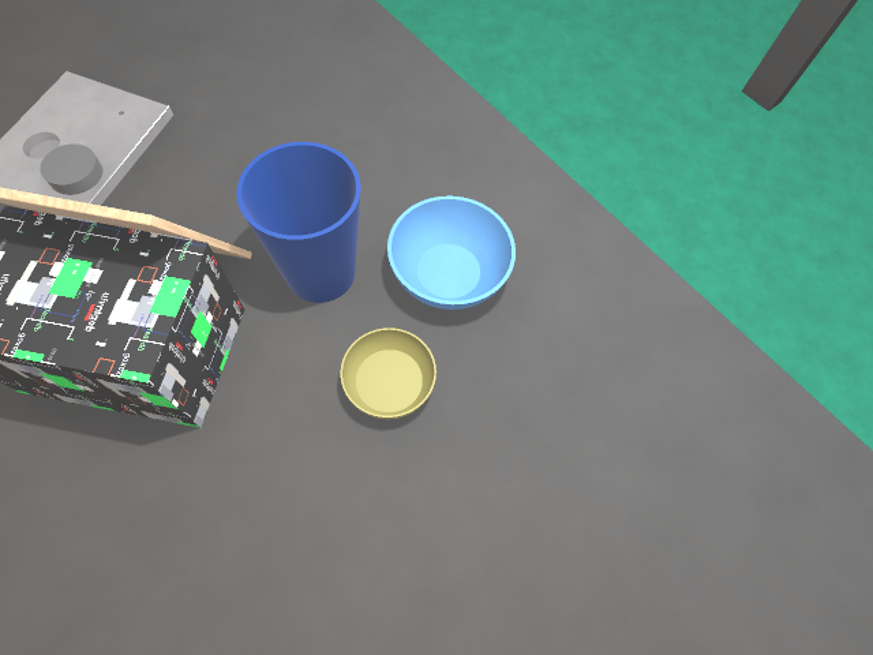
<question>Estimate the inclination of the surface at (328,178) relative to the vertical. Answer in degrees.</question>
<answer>7 degrees</answer>
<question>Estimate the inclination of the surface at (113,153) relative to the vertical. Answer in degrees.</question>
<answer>90 degrees</answer>
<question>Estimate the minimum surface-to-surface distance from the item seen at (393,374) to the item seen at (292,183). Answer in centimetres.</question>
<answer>4.5 cm</answer>
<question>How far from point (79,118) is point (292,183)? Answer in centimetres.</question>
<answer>24.5 cm</answer>
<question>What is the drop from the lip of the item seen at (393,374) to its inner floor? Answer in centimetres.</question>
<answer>1.8 cm</answer>
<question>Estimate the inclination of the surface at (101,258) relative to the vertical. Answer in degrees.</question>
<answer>90 degrees</answer>
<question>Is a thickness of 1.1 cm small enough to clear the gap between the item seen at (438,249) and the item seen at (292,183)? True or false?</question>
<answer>true</answer>
